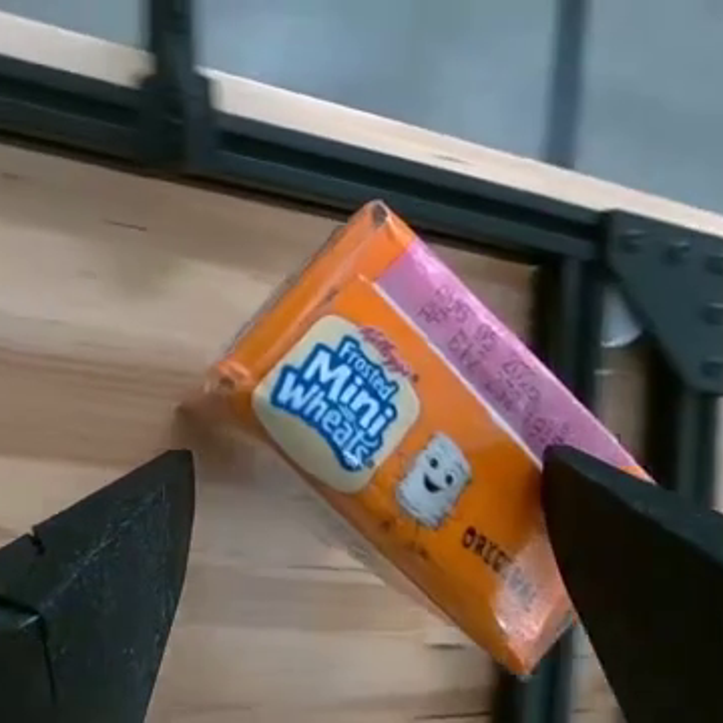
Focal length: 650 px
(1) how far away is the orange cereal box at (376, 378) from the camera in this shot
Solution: 9.8cm
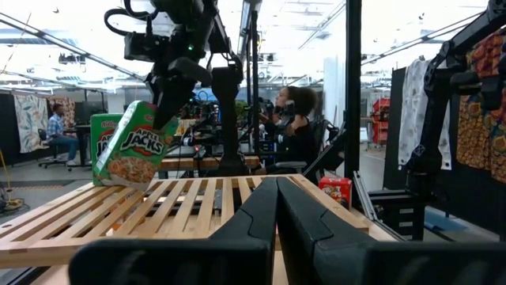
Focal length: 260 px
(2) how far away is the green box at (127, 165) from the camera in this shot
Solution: 39.1cm
